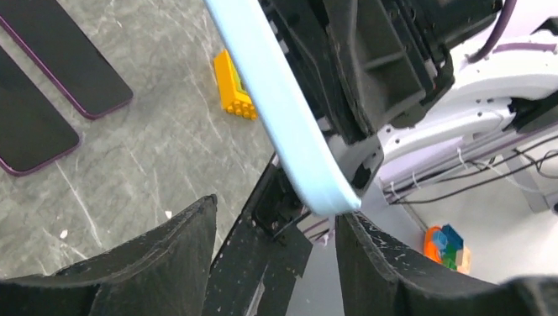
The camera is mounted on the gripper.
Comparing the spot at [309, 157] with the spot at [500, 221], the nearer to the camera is the spot at [309, 157].
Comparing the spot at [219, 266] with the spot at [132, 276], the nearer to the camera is the spot at [132, 276].
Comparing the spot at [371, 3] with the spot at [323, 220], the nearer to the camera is the spot at [371, 3].
